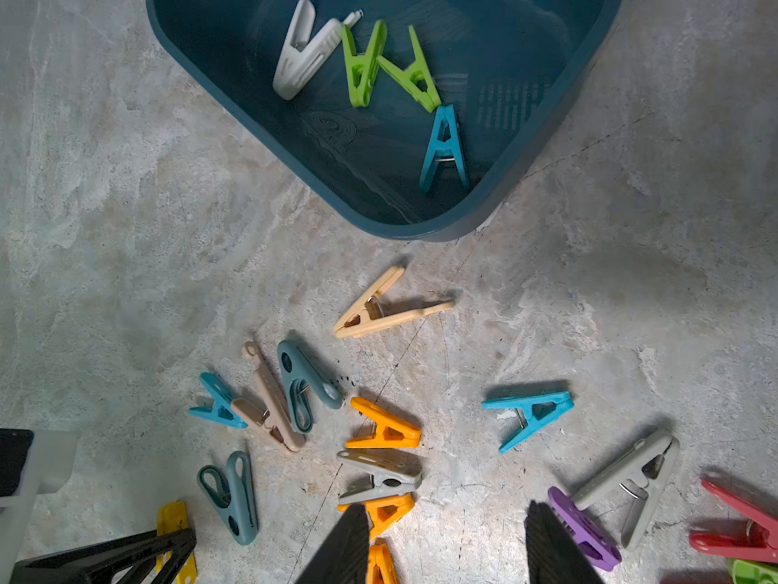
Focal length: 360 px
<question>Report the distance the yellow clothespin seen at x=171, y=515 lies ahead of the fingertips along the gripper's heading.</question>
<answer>Approximately 11.3 cm</answer>
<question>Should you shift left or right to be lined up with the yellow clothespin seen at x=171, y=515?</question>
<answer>Left</answer>
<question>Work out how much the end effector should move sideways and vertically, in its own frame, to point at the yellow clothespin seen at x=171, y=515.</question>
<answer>Left by 19.6 cm / down by 15.1 cm</answer>
